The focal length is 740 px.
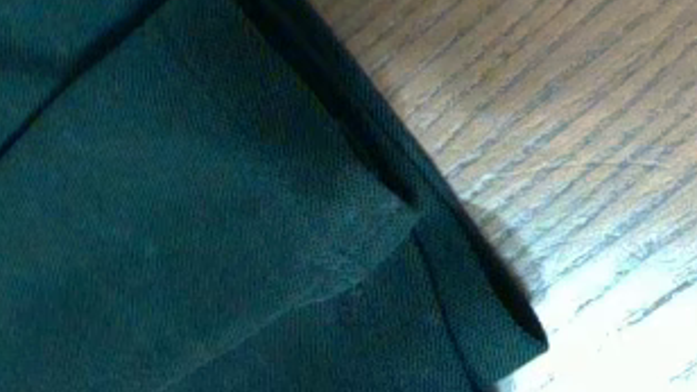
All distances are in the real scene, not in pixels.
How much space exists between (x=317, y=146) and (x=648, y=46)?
0.066 m

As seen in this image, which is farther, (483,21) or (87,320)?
(87,320)

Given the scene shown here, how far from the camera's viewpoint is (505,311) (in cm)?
15.7

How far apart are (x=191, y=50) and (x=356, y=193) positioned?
0.147ft

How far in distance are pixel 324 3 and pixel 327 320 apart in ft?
0.222

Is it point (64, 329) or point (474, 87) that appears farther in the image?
point (64, 329)

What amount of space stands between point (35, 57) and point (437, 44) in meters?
0.085

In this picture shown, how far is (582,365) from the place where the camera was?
0.520ft

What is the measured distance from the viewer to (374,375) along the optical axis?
0.541ft

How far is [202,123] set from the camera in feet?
0.506

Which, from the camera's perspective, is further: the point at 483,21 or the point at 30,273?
the point at 30,273

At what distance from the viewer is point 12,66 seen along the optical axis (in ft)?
0.514

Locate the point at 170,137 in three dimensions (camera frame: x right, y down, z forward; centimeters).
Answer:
(-3.8, -1.2, 15.6)

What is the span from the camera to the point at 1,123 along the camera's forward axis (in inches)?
6.31

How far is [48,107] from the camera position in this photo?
0.518 feet

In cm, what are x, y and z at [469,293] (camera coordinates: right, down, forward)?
(2.6, 2.1, 15.7)

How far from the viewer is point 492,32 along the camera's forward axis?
0.470 feet

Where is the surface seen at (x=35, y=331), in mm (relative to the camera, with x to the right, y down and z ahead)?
(-76, 33, 173)

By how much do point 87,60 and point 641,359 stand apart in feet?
0.437

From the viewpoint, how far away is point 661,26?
13.9 centimetres

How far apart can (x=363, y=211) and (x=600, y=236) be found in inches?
1.92
